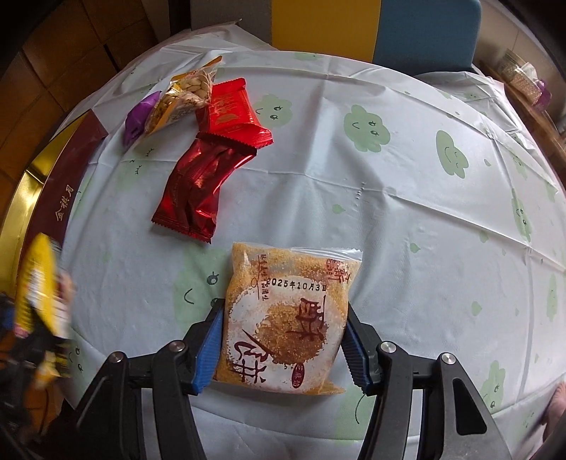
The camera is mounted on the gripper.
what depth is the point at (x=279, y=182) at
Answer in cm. 14.6 cm
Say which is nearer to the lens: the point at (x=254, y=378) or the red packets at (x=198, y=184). the point at (x=254, y=378)
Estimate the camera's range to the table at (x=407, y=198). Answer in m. 0.140 m
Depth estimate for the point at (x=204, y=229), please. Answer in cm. 12.9 cm
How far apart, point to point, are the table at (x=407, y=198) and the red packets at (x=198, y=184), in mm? 144 mm
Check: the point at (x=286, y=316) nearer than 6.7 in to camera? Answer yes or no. yes
